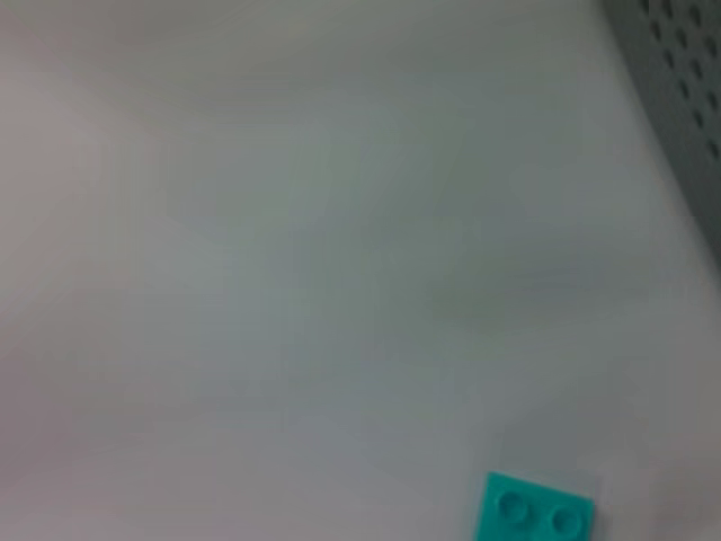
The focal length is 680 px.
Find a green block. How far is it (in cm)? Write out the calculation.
Pixel: (522, 512)
Edge pixels: (482, 506), (592, 525)
Span in the image = sqrt((592 - 482)^2 + (525 - 506)^2) = 112 px
True span: about 3.3 cm
Depth = focal length * true span / span in the image = 680 * 3.3 / 112 = 20.0 cm
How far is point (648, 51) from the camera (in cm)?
21.8
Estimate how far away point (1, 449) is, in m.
0.23
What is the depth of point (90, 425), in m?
0.23
